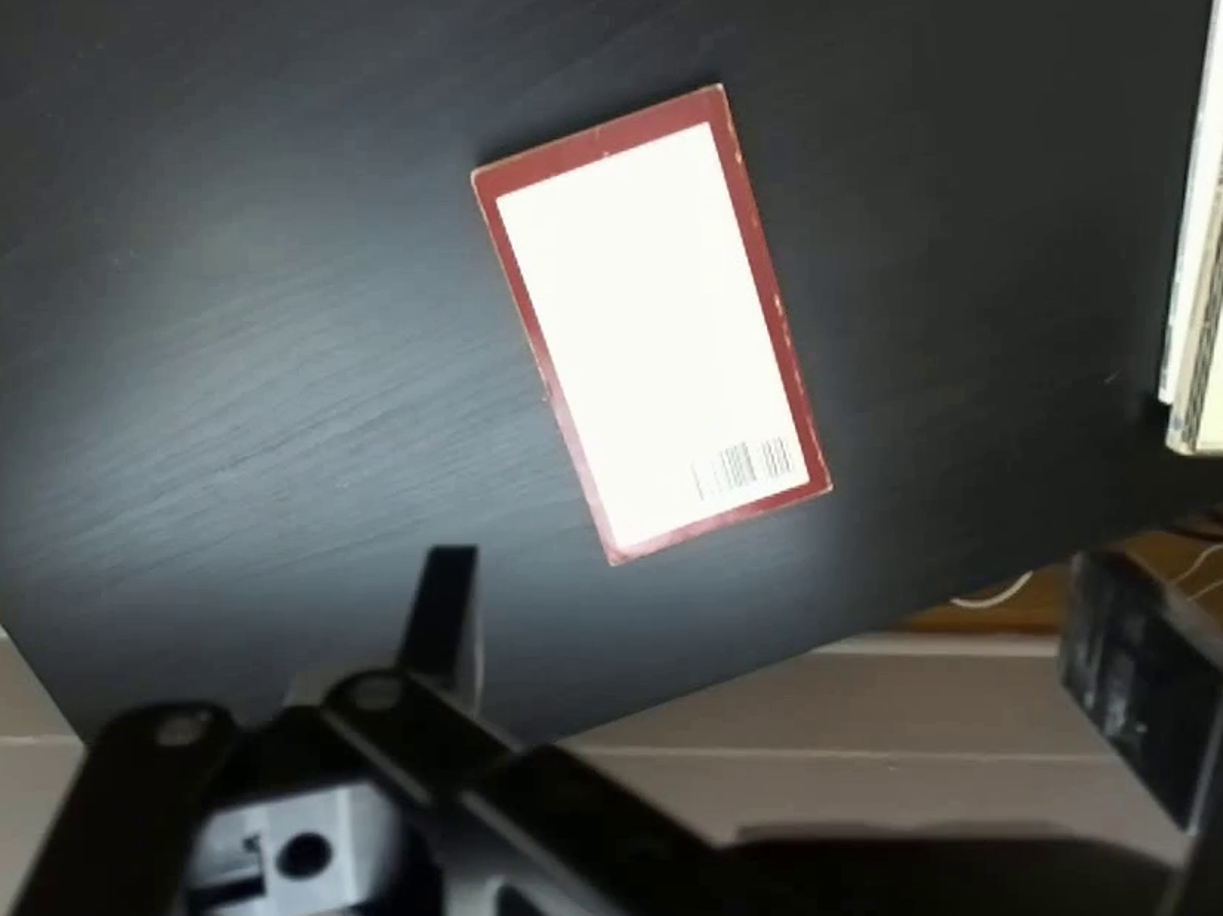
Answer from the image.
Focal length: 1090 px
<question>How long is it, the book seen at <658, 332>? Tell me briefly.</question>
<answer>About 7.5 inches, I think.</answer>
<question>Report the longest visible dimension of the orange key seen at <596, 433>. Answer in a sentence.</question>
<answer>I don't see an orange key.</answer>
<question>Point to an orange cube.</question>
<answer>There isn't an orange cube in this view.</answer>
